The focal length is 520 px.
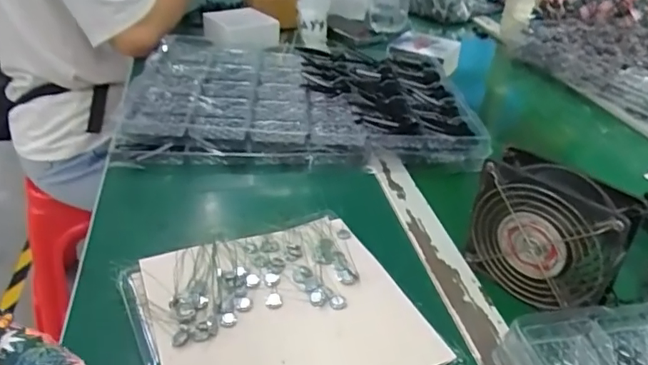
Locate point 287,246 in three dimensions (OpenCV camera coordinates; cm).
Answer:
(-3.2, 5.7, 46.1)

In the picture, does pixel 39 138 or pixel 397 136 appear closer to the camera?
pixel 397 136

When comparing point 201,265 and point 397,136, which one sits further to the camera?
point 397,136

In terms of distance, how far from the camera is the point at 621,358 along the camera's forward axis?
353 millimetres

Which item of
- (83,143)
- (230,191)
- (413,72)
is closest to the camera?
(230,191)

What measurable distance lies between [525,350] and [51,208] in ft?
3.399

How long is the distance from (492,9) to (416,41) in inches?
21.31

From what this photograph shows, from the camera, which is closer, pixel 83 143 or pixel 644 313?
pixel 644 313

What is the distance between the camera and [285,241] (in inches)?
18.43

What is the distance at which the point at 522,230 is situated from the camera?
43.9 cm

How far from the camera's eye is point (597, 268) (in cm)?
39.4

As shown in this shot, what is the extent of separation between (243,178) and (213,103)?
15.0cm

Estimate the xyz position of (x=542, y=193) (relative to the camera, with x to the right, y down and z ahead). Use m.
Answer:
(0.177, 0.009, 0.422)

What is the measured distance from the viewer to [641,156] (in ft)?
2.728

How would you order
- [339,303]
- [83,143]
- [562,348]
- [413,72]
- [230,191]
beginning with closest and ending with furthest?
[562,348] < [339,303] < [230,191] < [413,72] < [83,143]

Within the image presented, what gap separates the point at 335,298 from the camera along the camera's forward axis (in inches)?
16.16

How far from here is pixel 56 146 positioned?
40.01 inches

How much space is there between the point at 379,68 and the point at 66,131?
2.026 ft

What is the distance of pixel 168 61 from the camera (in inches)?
31.72

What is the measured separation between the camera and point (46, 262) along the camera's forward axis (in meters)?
1.180

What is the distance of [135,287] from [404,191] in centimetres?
29.9

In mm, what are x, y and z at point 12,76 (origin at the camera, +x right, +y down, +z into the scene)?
(-598, -203, 1002)

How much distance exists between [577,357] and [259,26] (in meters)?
0.802
